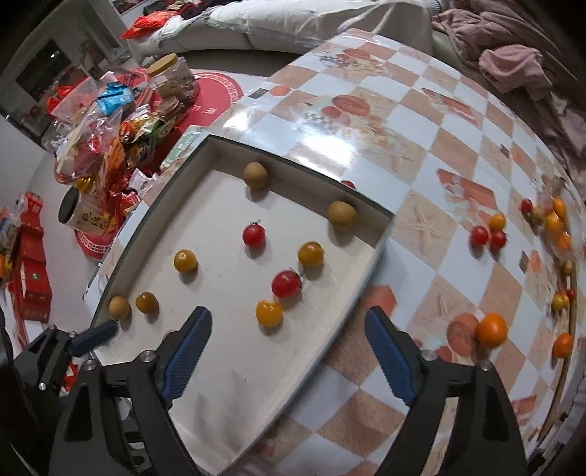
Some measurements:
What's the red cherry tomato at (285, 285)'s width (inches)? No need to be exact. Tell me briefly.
Maybe 1 inch.

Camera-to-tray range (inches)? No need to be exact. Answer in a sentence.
Its depth is about 7 inches.

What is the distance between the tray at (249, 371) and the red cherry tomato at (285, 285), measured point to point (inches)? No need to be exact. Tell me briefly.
Just about 3 inches.

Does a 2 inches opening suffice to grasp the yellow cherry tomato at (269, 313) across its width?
Yes.

